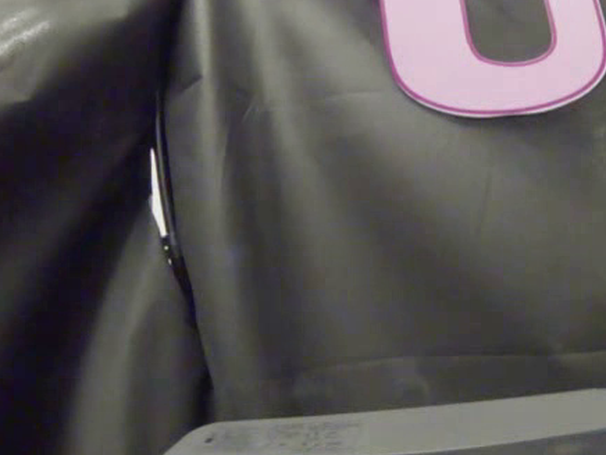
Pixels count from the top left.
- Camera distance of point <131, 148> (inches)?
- I'd estimate 17.2 in.
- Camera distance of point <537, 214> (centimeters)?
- Close to 34.6 cm.
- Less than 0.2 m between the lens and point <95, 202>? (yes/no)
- no
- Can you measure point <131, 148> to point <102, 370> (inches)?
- Roughly 9.4 in in a straight line.
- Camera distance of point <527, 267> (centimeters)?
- Its depth is about 34.6 cm.
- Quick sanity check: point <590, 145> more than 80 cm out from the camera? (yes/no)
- no
